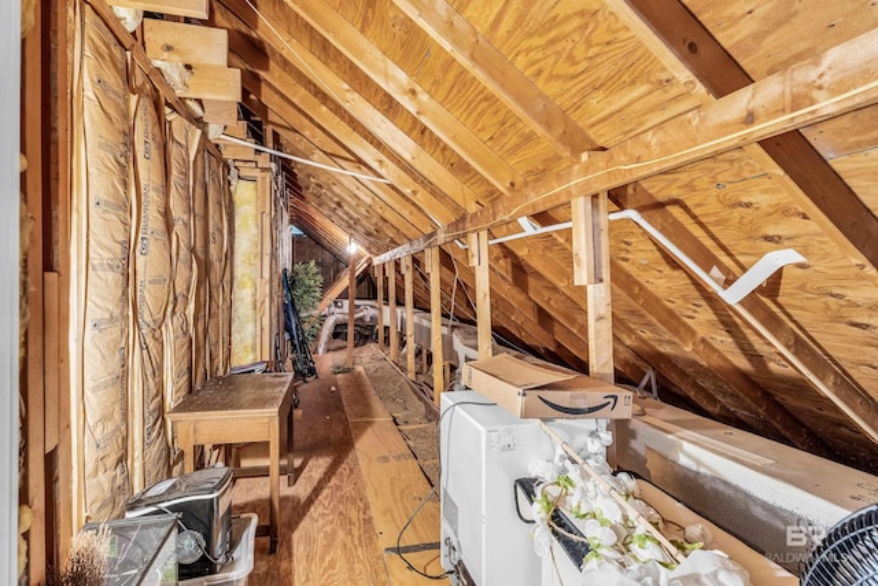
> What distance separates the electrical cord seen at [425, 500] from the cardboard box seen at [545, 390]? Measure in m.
1.0 meters
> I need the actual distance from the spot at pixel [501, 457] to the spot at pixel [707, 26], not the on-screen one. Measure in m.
1.1 meters
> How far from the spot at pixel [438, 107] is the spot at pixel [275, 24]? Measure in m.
0.7 meters
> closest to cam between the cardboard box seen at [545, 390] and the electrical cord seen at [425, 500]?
the cardboard box
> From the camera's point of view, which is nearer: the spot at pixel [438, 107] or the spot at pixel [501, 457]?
the spot at pixel [501, 457]
